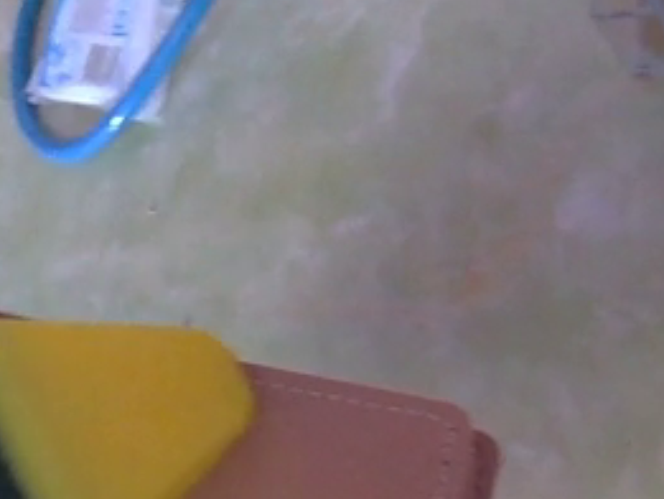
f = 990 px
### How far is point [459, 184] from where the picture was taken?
That's 317 mm.

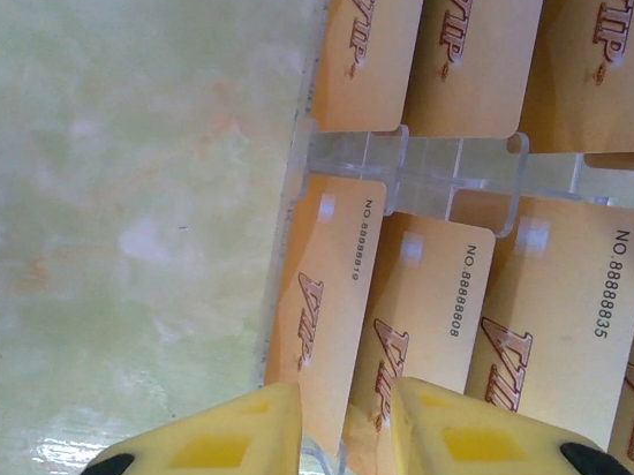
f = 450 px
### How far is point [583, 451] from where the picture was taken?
That's 61 mm.

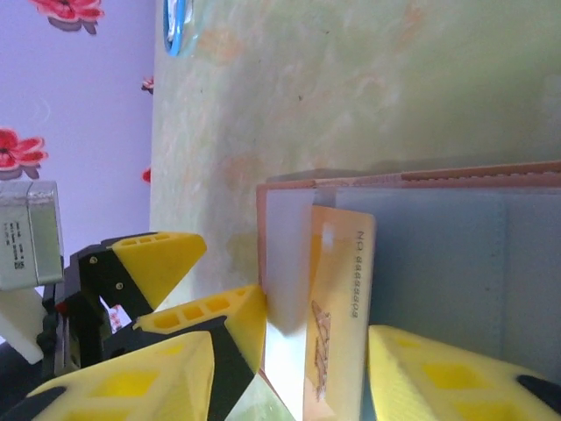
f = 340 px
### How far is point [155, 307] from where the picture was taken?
That's 251 mm.

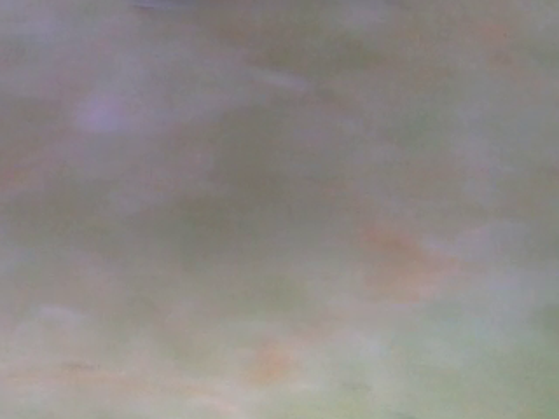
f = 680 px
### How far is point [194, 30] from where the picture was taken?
That's 239 mm.

